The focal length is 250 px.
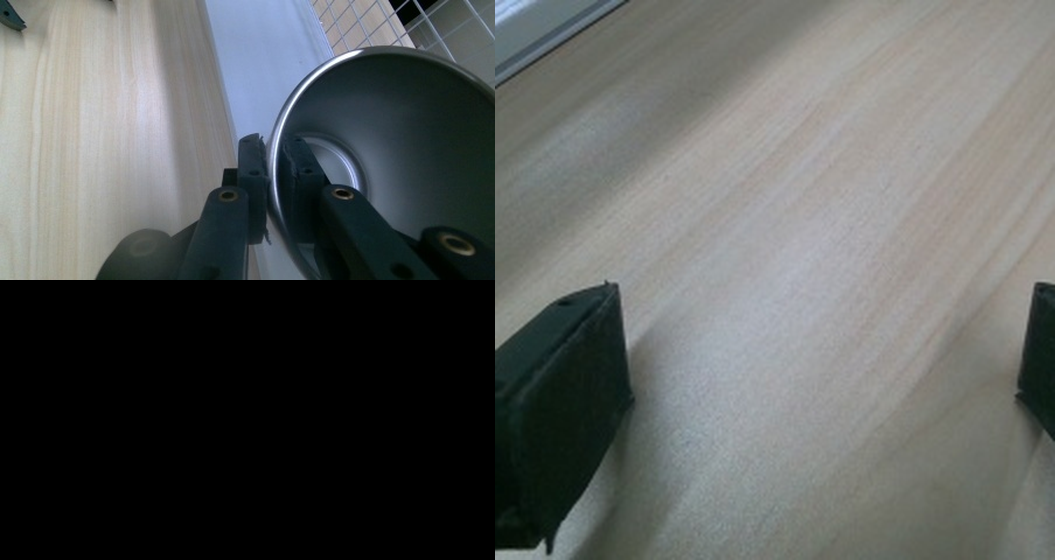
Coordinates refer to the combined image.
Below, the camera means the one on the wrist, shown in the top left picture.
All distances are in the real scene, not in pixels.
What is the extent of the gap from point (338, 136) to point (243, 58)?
0.123 metres

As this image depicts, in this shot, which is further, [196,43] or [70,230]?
[196,43]

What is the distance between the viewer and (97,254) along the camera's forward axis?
15.3 cm

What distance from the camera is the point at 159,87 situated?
0.711ft

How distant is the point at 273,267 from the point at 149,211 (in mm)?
93

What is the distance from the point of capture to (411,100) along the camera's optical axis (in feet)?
0.430

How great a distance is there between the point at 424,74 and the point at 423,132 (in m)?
0.042

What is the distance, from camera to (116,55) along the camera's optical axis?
0.214m

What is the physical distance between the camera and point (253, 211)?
0.262 ft

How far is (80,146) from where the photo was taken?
17.4cm

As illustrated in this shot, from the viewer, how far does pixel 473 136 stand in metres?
0.111

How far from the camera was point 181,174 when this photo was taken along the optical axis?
0.192 metres

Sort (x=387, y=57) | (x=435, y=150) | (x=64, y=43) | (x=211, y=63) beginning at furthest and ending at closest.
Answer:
(x=211, y=63) > (x=64, y=43) > (x=435, y=150) > (x=387, y=57)

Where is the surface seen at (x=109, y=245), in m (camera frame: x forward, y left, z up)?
(0.157, 0.086, -0.066)

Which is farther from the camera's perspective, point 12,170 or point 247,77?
point 247,77

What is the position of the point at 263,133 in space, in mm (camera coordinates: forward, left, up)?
(217, -14, 5)

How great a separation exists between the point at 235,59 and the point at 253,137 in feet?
0.479

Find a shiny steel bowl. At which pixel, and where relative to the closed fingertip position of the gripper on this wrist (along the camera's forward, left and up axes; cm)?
(398,145), offset (4.5, -8.6, 0.3)
